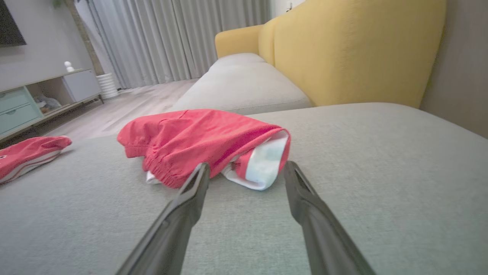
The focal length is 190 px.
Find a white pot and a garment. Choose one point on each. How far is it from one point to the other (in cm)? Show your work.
White pot: at (105, 79), depth ~ 286.8 cm
Garment: at (180, 138), depth ~ 23.0 cm
Offset in the image plane ~ 236.9 cm
Depth offset = 286.8 - 23.0 = 263.8 cm
Straight-line distance = sqrt(offset in the image plane**2 + depth offset**2) = sqrt(236.9**2 + 263.8**2) = 354.6 cm
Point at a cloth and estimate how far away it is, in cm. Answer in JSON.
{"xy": [38, 150], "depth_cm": 36.3}
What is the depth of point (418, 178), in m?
0.22
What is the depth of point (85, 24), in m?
2.80
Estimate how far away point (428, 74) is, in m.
0.56
